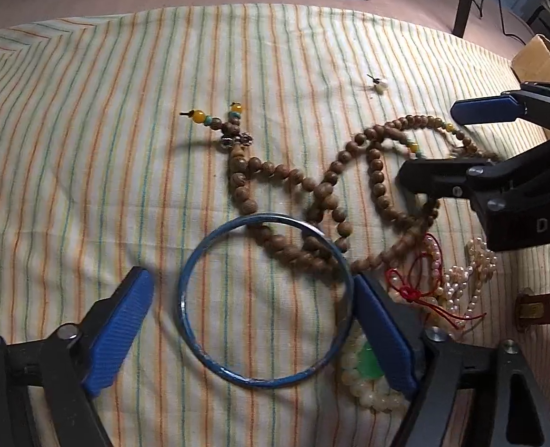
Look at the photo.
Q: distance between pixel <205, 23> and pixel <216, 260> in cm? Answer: 14.5 cm.
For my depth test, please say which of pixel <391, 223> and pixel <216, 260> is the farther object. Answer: Pixel <391, 223>.
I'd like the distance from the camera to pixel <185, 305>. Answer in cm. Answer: 10.7 cm.
